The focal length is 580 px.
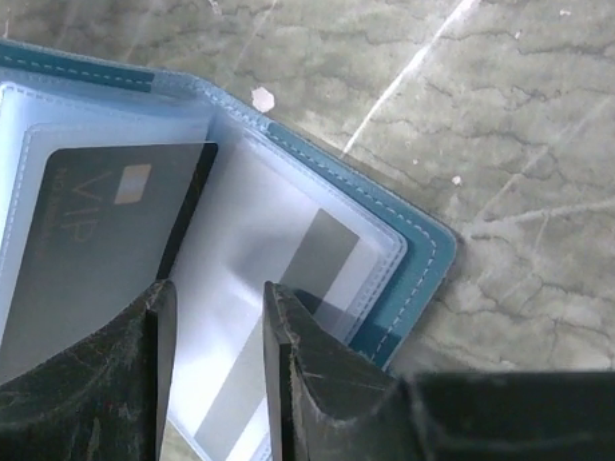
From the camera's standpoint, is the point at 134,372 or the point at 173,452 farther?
the point at 173,452

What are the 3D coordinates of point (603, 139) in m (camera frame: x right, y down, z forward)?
(0.058, -0.018, 0.121)

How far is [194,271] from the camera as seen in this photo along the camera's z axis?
0.169 m

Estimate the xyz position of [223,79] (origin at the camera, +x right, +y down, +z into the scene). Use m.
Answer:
(-0.024, -0.042, 0.161)

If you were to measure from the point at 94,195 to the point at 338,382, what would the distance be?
0.086 meters

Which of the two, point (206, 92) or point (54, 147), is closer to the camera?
point (54, 147)

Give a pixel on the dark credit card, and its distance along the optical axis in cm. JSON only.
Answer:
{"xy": [91, 241], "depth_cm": 14.6}

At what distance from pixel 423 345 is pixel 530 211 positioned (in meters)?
0.042

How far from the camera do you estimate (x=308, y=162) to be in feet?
0.491

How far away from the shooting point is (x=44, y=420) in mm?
58

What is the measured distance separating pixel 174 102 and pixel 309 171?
0.139 ft

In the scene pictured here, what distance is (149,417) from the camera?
109mm

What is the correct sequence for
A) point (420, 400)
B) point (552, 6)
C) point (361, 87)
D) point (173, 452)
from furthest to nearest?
point (173, 452) → point (361, 87) → point (552, 6) → point (420, 400)

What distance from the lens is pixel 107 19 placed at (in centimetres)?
17.8

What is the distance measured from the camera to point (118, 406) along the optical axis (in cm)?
8.2

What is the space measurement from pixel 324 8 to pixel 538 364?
9.7 centimetres

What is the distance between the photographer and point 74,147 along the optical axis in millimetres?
127

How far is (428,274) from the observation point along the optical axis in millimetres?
142
